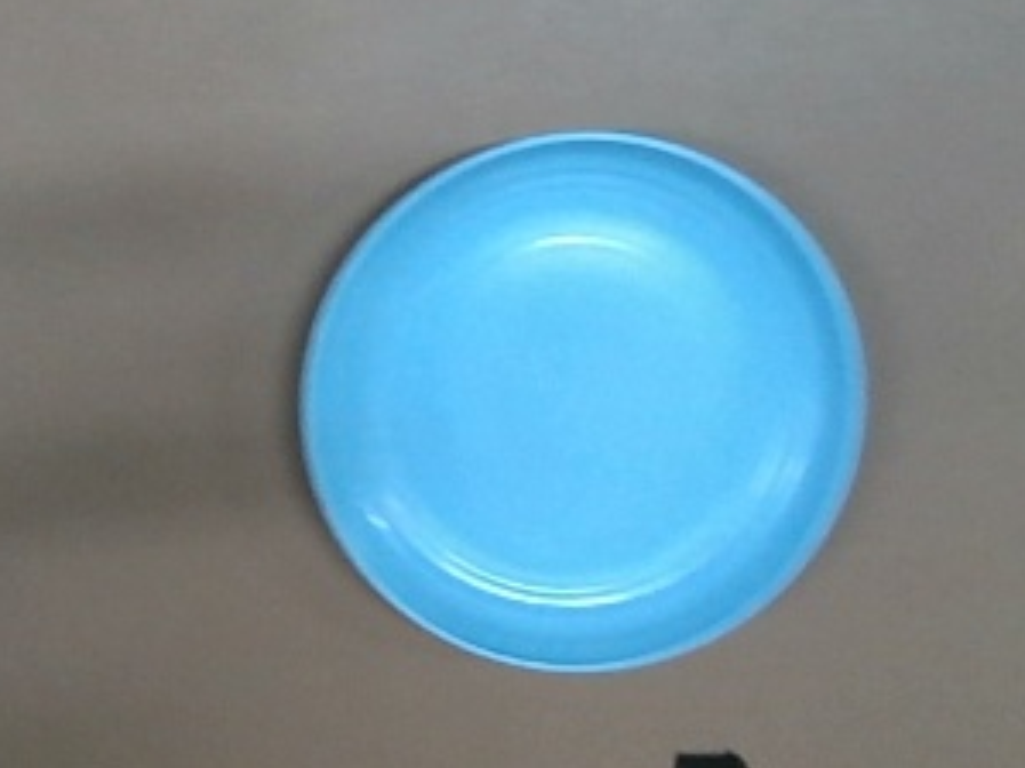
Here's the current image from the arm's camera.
Q: Hey, how wide's the blue plate? Tell me briefly.
A: 20 cm, roughly.
